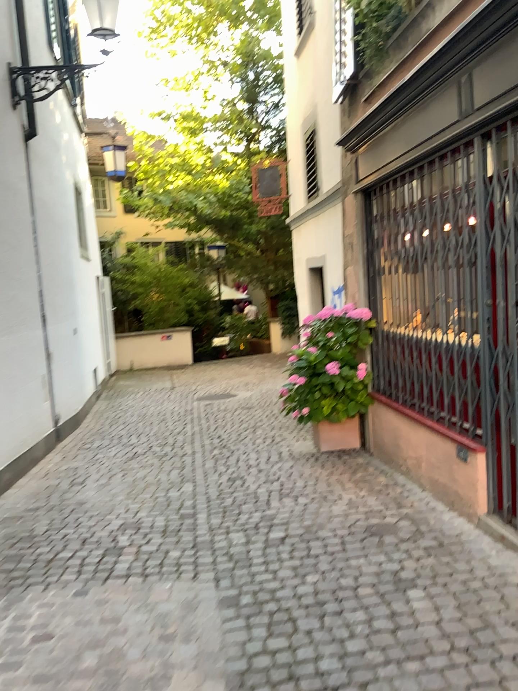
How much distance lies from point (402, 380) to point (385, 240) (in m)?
1.07

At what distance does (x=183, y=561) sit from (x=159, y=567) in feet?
0.45

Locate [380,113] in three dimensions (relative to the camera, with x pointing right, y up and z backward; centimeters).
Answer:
(83, 152, -391)

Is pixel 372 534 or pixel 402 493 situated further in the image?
pixel 402 493

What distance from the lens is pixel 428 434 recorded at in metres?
3.83

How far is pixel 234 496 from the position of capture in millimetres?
4215

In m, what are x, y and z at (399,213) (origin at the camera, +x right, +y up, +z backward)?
(1.00, 0.88, -4.07)

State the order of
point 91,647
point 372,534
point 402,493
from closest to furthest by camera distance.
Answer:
point 91,647 < point 372,534 < point 402,493

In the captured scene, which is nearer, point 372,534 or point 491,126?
point 491,126

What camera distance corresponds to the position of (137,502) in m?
4.21

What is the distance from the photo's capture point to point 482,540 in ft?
10.1

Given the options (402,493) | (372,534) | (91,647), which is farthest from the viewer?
(402,493)

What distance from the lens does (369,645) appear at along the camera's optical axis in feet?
7.43

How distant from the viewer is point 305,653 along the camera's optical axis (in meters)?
2.25

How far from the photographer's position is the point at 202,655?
2289mm

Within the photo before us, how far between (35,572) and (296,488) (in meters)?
1.90

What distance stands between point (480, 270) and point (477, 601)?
1.62m

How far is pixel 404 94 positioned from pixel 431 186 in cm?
57

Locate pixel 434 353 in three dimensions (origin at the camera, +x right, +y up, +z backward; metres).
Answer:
(1.14, -0.10, -3.71)

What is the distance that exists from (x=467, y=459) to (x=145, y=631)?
1952 millimetres

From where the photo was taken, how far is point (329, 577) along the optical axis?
9.37ft

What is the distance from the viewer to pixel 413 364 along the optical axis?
4.08m
